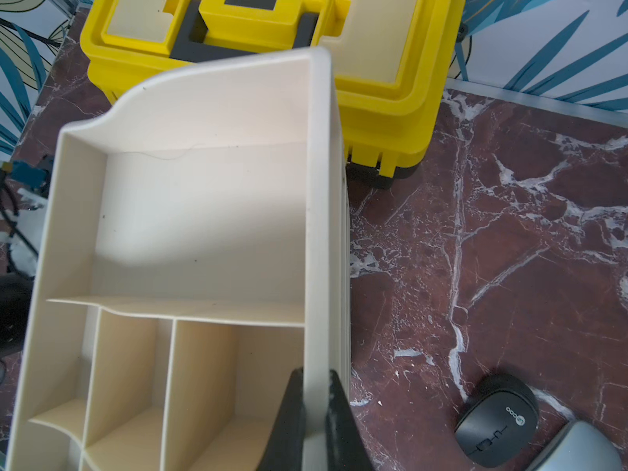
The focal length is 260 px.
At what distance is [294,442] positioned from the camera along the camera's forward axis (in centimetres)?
6.4

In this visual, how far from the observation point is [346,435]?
66 mm

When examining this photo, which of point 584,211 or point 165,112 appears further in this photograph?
point 584,211

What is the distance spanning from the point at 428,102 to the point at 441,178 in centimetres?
17.8

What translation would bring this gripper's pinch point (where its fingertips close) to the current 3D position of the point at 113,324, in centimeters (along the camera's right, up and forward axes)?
(-10.6, 0.6, 4.4)

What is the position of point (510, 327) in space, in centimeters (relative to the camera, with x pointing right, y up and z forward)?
(24.1, -10.5, 32.9)

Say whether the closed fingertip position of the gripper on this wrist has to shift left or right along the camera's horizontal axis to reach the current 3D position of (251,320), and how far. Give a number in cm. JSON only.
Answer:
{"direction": "left", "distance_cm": 2.6}

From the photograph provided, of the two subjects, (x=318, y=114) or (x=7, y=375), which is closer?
(x=318, y=114)

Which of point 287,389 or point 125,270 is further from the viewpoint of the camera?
point 125,270

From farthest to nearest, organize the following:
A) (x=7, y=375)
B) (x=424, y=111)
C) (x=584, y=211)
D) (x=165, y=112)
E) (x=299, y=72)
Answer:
(x=7, y=375) > (x=584, y=211) > (x=424, y=111) > (x=165, y=112) > (x=299, y=72)

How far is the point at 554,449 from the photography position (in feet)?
0.966

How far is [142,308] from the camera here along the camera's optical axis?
13.0 centimetres

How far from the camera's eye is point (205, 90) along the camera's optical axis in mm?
119

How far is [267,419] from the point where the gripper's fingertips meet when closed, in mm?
90

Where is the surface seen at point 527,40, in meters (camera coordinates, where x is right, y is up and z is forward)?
(0.256, 0.218, 0.316)

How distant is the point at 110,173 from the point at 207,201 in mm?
73

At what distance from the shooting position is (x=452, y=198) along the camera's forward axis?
35.8cm

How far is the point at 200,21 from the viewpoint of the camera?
246 mm

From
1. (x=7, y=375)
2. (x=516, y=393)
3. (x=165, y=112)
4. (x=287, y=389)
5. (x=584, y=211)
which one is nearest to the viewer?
(x=287, y=389)

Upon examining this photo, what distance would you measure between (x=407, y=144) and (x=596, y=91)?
33.4 centimetres

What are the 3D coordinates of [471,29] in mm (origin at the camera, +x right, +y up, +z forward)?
(196, 239, 326)

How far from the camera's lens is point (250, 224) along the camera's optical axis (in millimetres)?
155

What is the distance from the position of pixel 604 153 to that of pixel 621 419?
0.957 feet

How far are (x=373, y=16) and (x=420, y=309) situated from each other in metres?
0.301

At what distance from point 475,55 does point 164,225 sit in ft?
1.397

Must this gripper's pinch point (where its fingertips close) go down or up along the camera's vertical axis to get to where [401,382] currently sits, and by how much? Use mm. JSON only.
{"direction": "down", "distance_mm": 124}

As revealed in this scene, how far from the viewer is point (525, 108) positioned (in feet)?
1.180
